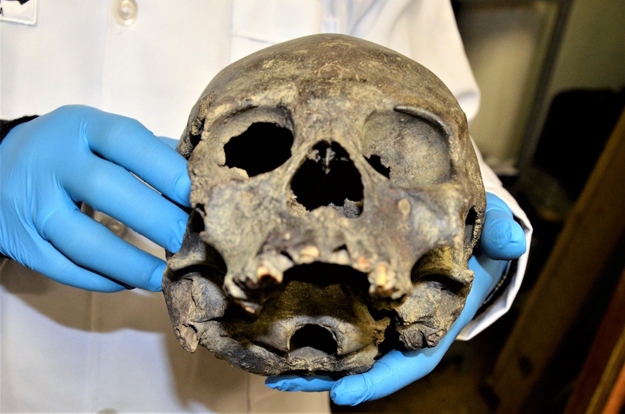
### Is the blue nitrile glove near <424, 359> less than 200 millimetres away from where the picture was taken?
Nope.

### Checking: how far is the surface at <254, 238> from my camera right now? In mm, please. Roughly is fine. Write numbers in words.
Two hundred forty-five millimetres.

### Looking at this photo, what's the depth of the surface at <385, 232>? In mm, please. Roughly is fine. Write numbers in words.
Two hundred forty-six millimetres.

### What distance separates the surface at <32, 94> from the camera? In mm, please. Roughly is fine. Write numbers in words.
Three hundred seventy-three millimetres.

### Camera-to-surface at <230, 195> range? In mm, please. Roughly is fine. Write numbers in words.
Two hundred fifty-two millimetres.

